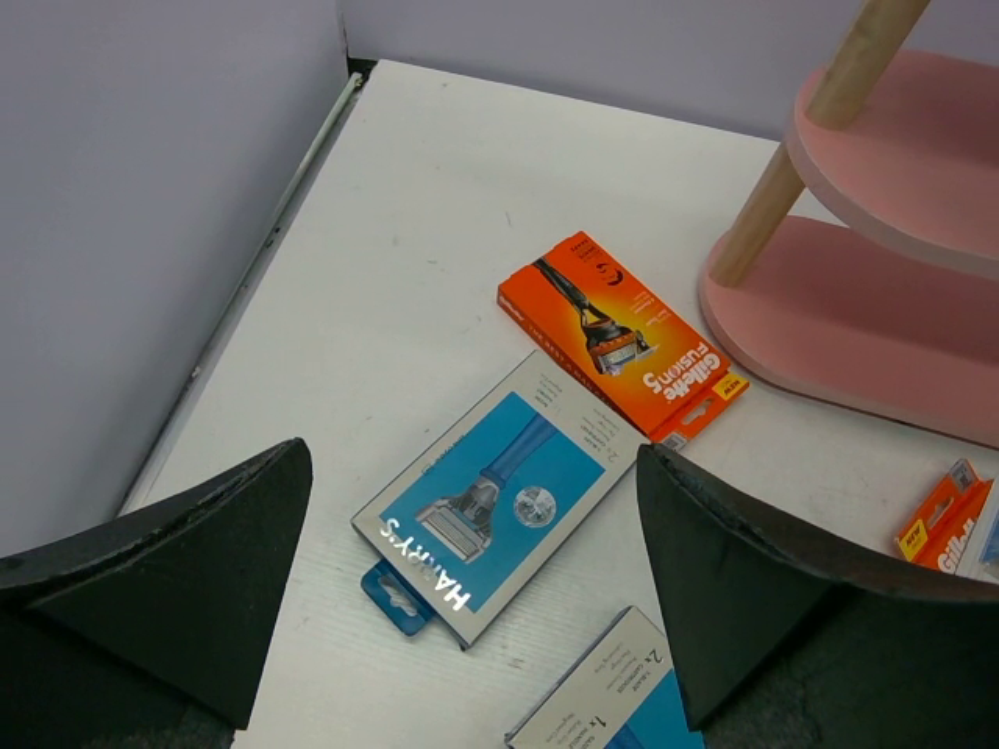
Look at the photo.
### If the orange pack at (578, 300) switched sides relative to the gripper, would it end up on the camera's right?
no

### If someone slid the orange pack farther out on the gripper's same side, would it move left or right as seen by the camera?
right

